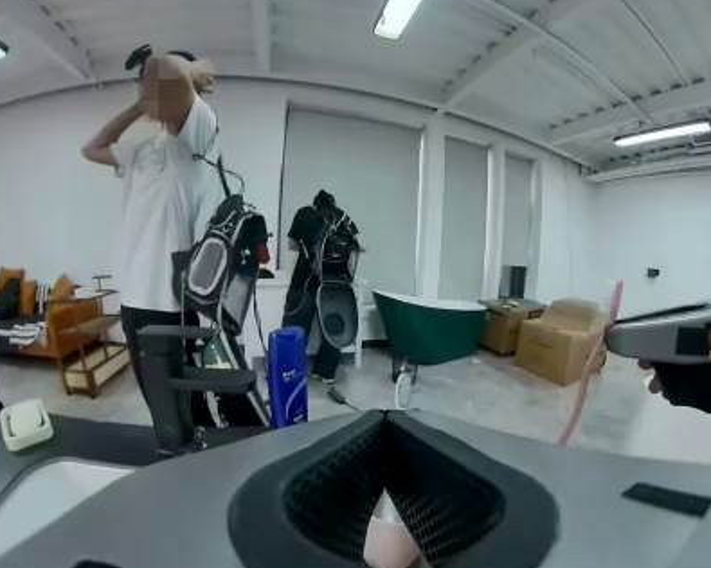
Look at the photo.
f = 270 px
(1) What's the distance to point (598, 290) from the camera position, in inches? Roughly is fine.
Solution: 139 in.
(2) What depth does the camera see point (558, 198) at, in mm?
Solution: 3339 mm.
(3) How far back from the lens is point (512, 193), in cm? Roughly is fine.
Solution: 324 cm.
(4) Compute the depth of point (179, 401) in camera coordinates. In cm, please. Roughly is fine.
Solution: 32 cm.
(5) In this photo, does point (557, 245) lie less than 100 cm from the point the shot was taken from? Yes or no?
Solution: No.
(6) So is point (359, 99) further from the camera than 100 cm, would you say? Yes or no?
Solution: Yes.
